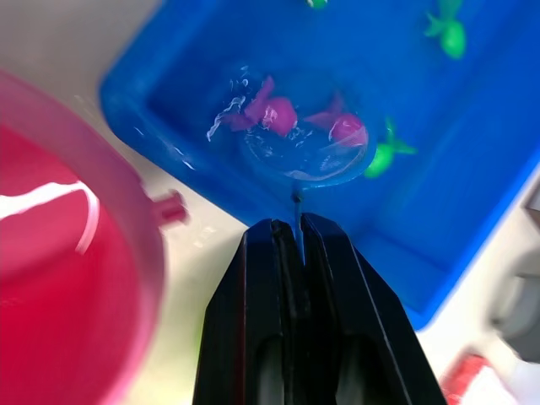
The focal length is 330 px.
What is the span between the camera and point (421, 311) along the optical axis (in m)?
0.183

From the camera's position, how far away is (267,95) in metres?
0.157

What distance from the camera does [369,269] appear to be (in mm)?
68

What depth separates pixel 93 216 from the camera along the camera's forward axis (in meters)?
0.141

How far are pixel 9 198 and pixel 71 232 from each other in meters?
0.026

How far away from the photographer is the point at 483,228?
7.73 inches

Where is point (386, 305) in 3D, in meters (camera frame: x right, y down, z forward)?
(0.022, 0.020, 0.062)

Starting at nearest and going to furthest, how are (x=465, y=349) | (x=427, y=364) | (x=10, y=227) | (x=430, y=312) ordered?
(x=427, y=364) → (x=10, y=227) → (x=430, y=312) → (x=465, y=349)

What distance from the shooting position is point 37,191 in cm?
13.3

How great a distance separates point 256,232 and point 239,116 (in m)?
0.088

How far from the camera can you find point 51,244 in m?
0.139

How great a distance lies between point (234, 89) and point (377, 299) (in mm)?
117

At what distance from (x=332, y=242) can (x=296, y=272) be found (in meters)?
0.011

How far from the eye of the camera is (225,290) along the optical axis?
65 mm

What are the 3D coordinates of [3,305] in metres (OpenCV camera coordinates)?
(-0.110, 0.044, 0.134)

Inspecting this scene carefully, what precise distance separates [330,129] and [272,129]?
0.033 m

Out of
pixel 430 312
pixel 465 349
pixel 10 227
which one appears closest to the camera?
pixel 10 227

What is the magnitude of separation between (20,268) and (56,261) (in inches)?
0.53

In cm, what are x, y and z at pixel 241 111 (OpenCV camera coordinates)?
(-1.3, -4.1, 15.3)

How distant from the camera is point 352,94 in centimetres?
17.9

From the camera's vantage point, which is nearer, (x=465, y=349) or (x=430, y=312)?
(x=430, y=312)

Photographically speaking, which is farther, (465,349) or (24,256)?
(465,349)
